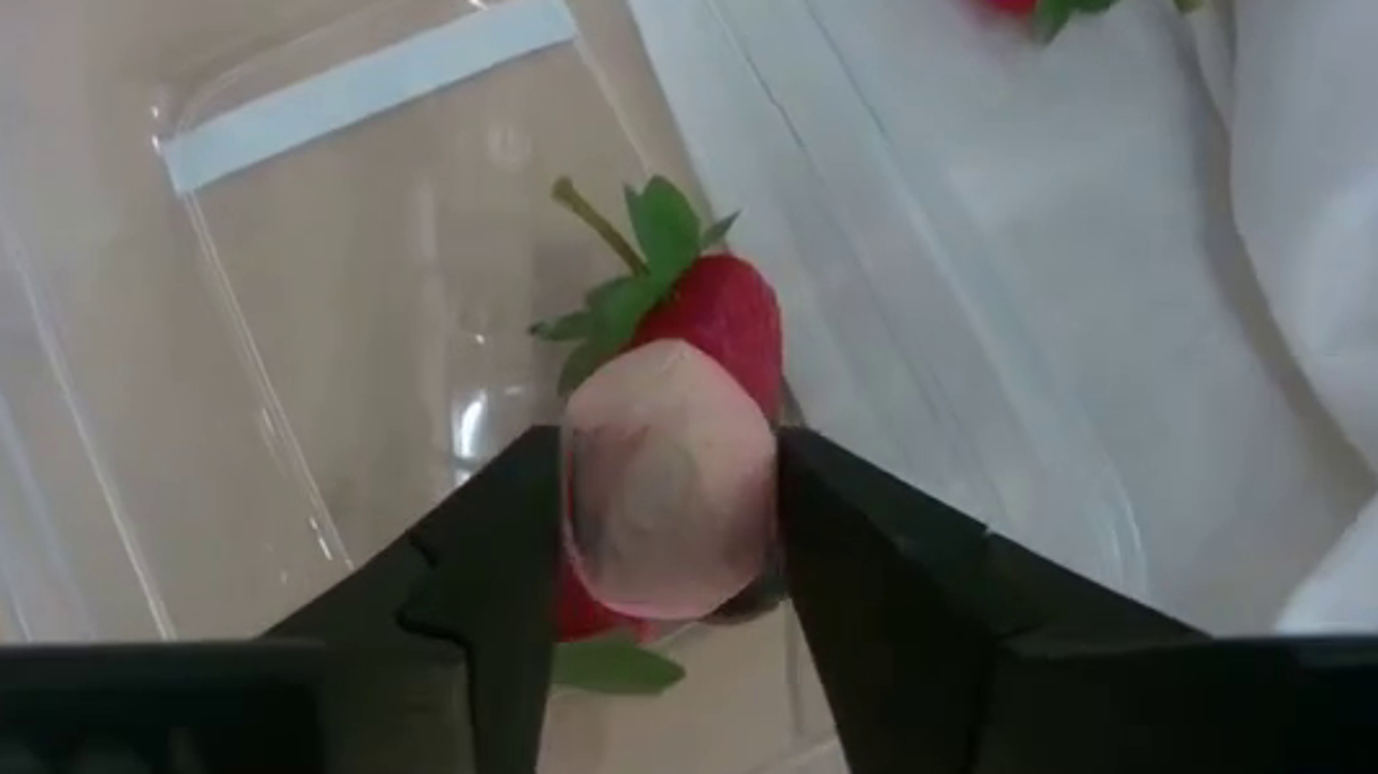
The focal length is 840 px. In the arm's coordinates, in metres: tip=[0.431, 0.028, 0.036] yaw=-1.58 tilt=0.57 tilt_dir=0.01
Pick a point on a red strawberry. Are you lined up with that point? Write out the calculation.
Red strawberry: pixel (710, 321)
Spot straight below the gripper: (692, 461)
Gap right in the image ≈ 0.004 m
Gap up in the image ≈ 0.020 m
Image right, in the arm's axes = (cos(yaw), sin(yaw)) = (cos(-1.58), sin(-1.58)) = (-0.009, -1.000)
Image up, in the arm's axes = (-sin(yaw), cos(yaw)) = (1.000, -0.009)
Move = gap right * image right + gap up * image up = 0.004 * (-0.009, -1.000) + 0.020 * (1.000, -0.009) = (0.020, -0.004) m
Goal = tip + move = (0.431, 0.028) + (0.020, -0.004) = (0.451, 0.024) m
Distance to move = sqrt(0.020^2 + (-0.004)^2) = 0.02040 m
Lined up (within 0.02 m)? 0.02040 >= 0.02, so no
